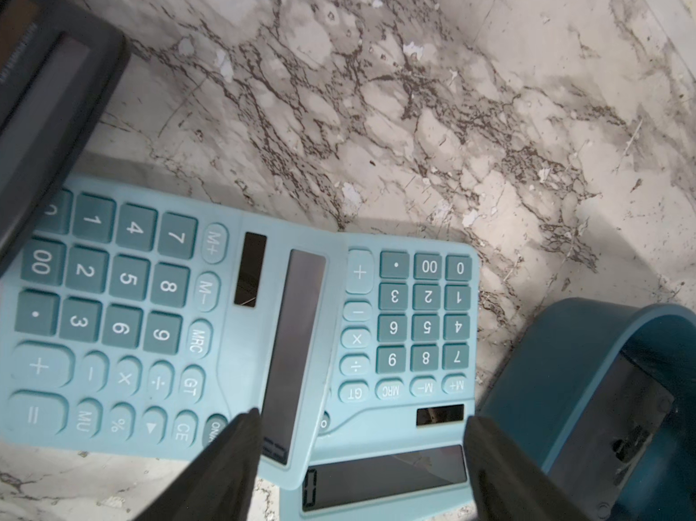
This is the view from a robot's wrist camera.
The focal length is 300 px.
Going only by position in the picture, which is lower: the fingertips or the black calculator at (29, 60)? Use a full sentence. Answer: In the picture, the fingertips appear lower than the black calculator at (29, 60).
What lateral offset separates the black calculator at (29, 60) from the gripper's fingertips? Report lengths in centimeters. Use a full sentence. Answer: The lateral move that lines the hand up with the black calculator at (29, 60) is 12.0 centimeters left.
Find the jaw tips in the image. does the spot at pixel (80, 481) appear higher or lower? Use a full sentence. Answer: The spot at pixel (80, 481) is lower in the image.
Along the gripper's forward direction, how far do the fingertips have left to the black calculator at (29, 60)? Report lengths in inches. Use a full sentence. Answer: Looking down the gripper's axis, the fingertips are behind the black calculator at (29, 60) by 2.5 inches.
